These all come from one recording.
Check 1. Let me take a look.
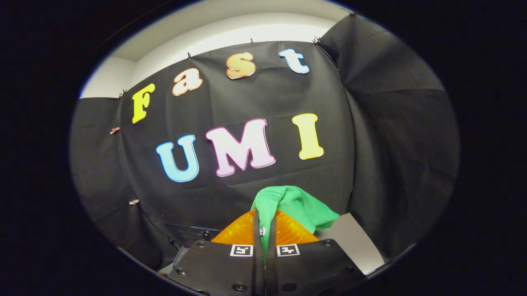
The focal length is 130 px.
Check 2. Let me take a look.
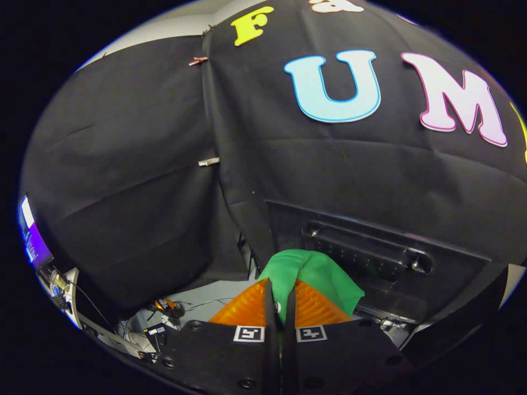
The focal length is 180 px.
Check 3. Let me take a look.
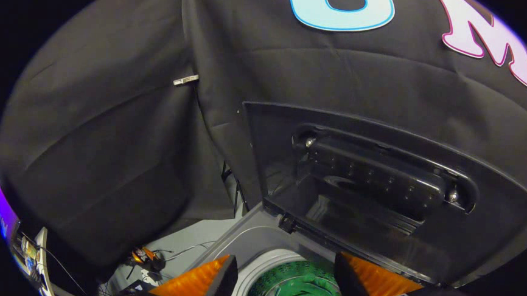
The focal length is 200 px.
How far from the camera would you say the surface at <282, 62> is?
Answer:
22.2 inches
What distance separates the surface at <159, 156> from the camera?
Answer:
33.4 inches
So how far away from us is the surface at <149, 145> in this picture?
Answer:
31.5 inches
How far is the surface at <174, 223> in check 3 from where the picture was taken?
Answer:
44.3 inches
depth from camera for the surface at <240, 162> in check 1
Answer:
29.4 inches
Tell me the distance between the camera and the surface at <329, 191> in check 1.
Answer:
30.9 inches
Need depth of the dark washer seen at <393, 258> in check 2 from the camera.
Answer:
5.7 inches
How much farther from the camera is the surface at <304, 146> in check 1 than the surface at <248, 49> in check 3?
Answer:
6.2 inches
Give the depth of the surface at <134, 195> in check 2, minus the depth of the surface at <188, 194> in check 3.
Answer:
-14.1 inches
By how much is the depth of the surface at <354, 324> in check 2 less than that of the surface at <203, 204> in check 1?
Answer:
27.3 inches
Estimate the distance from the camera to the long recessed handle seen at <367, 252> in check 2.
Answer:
6.6 inches
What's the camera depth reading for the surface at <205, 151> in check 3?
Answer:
38.8 inches
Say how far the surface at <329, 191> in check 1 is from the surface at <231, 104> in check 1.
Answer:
34.2 inches
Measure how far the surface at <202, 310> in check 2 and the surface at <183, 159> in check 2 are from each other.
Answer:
44.4 inches
